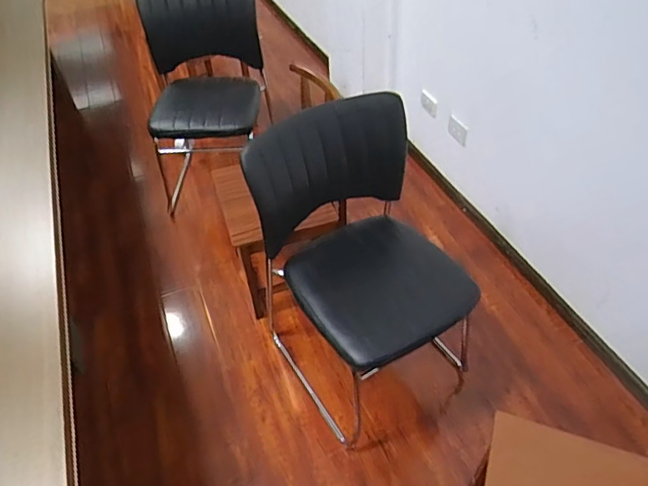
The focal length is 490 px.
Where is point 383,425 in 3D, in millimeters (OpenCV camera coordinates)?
(172, 521, 1399)

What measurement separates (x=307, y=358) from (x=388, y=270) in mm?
458

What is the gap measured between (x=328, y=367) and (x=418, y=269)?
0.475 meters

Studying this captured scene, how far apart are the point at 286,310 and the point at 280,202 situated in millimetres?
541

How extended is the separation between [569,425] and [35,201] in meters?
1.502

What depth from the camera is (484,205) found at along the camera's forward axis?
6.029ft

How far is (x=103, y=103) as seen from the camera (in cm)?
256.1

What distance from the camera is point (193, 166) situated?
2.226 metres

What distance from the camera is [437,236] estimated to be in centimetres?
204.4

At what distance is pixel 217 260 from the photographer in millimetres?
1912

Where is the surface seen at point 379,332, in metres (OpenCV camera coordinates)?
(0.132, 0.212, 1.160)

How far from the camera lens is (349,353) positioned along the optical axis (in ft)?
3.674

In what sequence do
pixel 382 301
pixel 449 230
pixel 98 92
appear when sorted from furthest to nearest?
1. pixel 98 92
2. pixel 449 230
3. pixel 382 301

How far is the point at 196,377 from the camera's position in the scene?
156.3 centimetres

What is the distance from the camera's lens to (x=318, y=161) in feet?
4.092

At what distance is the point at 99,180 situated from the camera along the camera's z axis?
225.5 cm

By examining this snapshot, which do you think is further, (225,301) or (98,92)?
(98,92)

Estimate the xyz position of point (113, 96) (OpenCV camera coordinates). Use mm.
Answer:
(-1083, -755, 2569)

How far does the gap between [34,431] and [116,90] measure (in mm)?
2224

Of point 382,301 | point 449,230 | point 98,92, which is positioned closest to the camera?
point 382,301

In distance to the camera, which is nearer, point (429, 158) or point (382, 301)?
point (382, 301)

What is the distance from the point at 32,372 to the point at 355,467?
852mm

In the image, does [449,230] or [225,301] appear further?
[449,230]
